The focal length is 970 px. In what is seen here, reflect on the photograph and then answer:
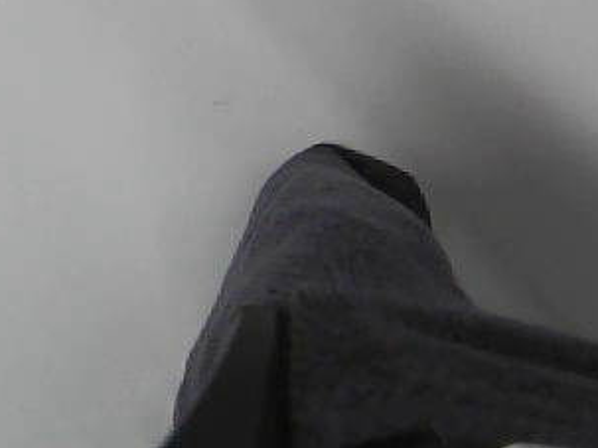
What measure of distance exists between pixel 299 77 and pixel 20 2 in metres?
0.150

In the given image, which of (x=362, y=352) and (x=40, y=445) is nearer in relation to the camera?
(x=362, y=352)

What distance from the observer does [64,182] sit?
1.524ft

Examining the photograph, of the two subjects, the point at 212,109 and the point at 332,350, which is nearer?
the point at 332,350

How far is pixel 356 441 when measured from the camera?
88mm

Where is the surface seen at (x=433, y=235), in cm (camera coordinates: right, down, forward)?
(5.9, 0.5, 42.8)

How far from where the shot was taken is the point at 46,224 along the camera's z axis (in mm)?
462

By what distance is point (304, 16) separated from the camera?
0.460 meters

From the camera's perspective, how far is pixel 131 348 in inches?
17.56

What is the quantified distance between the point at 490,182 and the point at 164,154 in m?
0.151

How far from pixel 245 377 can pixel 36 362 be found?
1.227ft

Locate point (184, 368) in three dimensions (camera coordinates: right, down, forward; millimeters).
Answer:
(-51, 63, 440)

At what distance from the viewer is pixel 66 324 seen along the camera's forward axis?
1.485 feet

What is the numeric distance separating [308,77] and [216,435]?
377mm

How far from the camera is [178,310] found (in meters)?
0.446

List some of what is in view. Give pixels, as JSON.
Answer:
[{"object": "towel", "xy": [340, 302]}]

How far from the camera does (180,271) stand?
17.67 inches

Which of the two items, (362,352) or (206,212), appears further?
(206,212)
